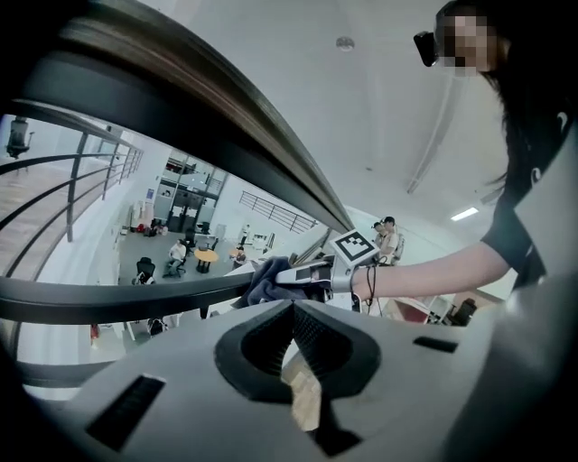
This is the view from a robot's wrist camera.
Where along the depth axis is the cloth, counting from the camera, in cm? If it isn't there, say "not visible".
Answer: ~25 centimeters
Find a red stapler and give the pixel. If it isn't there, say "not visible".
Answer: not visible
